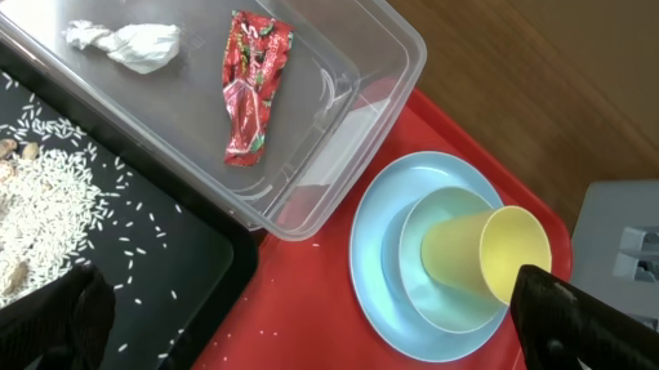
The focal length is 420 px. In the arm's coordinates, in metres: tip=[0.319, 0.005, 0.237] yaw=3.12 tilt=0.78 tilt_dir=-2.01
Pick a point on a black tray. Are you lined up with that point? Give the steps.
Black tray: at (204, 266)
Where the gripper would land if lowered straight down: (189, 254)
Offset right in the picture ~ 0.011 m
Offset up in the picture ~ -0.009 m
Picture right, in the arm's axes = (cos(yaw), sin(yaw)) = (cos(3.12), sin(3.12)) = (-1.000, 0.022)
Picture up, in the arm's axes = (-sin(yaw), cos(yaw)) = (-0.022, -1.000)
Move = offset right * picture right + offset up * picture up = 0.011 * (-1.000, 0.022) + (-0.009) * (-0.022, -1.000) = (-0.011, 0.009) m
Target = tip + move = (0.319, 0.005) + (-0.011, 0.009) = (0.308, 0.014) m
Distance to move = sqrt((-0.011)**2 + 0.009**2) = 0.014 m
Lined up (within 0.02 m)? 0.014 < 0.02, so yes
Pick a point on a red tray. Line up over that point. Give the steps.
Red tray: at (295, 326)
Where the gripper would land if lowered straight down: (189, 254)
Offset right in the picture ~ 0.087 m
Offset up in the picture ~ -0.056 m
Picture right, in the arm's axes = (cos(yaw), sin(yaw)) = (cos(3.12), sin(3.12)) = (-1.000, 0.022)
Picture up, in the arm's axes = (-sin(yaw), cos(yaw)) = (-0.022, -1.000)
Move = offset right * picture right + offset up * picture up = 0.087 * (-1.000, 0.022) + (-0.056) * (-0.022, -1.000) = (-0.086, 0.058) m
Target = tip + move = (0.319, 0.005) + (-0.086, 0.058) = (0.233, 0.063) m
Distance to move = sqrt((-0.086)**2 + 0.058**2) = 0.104 m
Lined up before moving (within 0.02 m)? 0.104 >= 0.02, so no
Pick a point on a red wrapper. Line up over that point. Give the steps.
Red wrapper: at (258, 43)
Where the gripper would land if lowered straight down: (189, 254)
Offset right in the picture ~ 0.042 m
Offset up in the picture ~ 0.177 m
Picture right, in the arm's axes = (cos(yaw), sin(yaw)) = (cos(3.12), sin(3.12)) = (-1.000, 0.022)
Picture up, in the arm's axes = (-sin(yaw), cos(yaw)) = (-0.022, -1.000)
Move = offset right * picture right + offset up * picture up = 0.042 * (-1.000, 0.022) + 0.177 * (-0.022, -1.000) = (-0.046, -0.176) m
Target = tip + move = (0.319, 0.005) + (-0.046, -0.176) = (0.273, -0.171) m
Distance to move = sqrt((-0.046)**2 + (-0.176)**2) = 0.182 m
Lined up before moving (within 0.02 m)? 0.182 >= 0.02, so no
